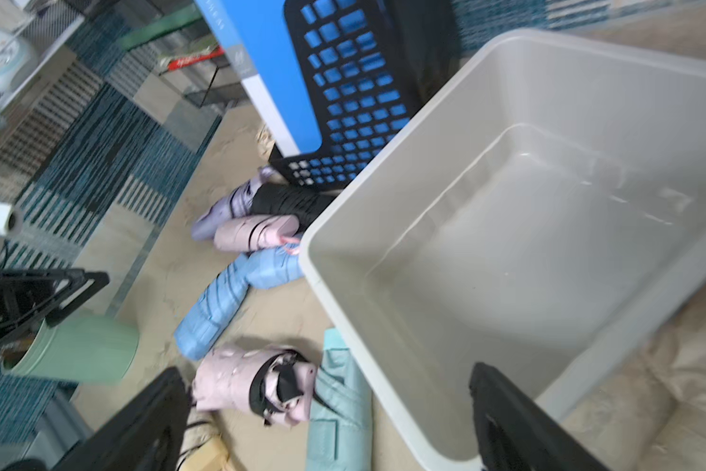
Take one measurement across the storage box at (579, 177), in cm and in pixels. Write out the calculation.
Physical size ≈ 29.3 cm
Edge pixels: (372, 387), (696, 60)
Apparent size = √((696 - 372)² + (387 - 60)²) = 460 px
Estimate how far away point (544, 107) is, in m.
0.325
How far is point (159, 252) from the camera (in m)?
0.726
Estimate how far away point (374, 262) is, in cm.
37.2
